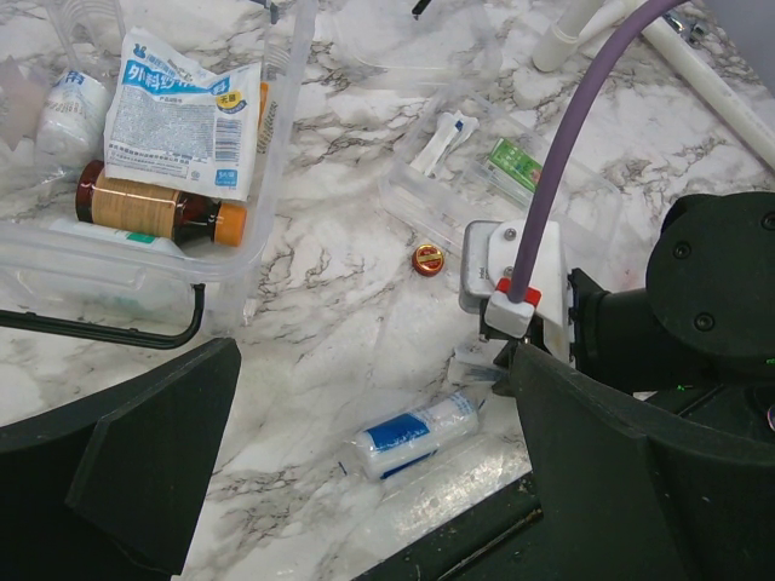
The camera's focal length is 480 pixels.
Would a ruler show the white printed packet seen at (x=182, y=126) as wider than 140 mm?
no

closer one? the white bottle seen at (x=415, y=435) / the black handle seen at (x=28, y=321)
the black handle

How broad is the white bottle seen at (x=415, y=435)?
32 mm

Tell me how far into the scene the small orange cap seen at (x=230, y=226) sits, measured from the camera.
318 mm

